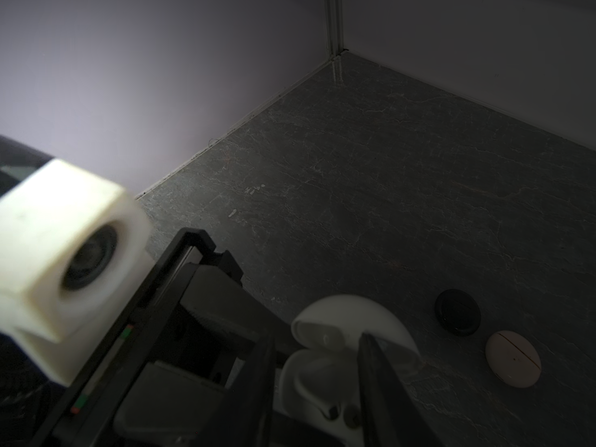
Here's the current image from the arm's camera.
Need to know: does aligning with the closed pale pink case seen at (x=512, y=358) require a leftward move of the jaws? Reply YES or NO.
NO

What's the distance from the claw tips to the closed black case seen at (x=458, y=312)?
about 29.1 cm

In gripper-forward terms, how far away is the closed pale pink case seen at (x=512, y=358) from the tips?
about 11.9 cm

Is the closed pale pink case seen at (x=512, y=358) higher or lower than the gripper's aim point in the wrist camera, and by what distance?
18.5 cm down

